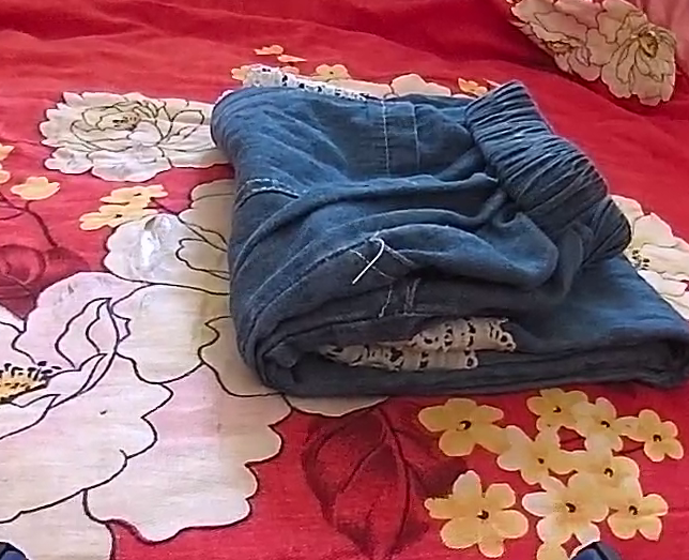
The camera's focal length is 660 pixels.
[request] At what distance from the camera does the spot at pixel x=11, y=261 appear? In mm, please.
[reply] 234 millimetres
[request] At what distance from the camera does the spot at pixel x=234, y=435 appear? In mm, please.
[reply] 177 millimetres
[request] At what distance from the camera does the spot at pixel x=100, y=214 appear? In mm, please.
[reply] 269 millimetres
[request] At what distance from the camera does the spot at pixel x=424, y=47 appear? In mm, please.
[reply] 568 millimetres
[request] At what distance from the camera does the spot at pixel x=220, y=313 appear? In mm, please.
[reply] 227 millimetres
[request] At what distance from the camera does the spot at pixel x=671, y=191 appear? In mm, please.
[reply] 441 millimetres
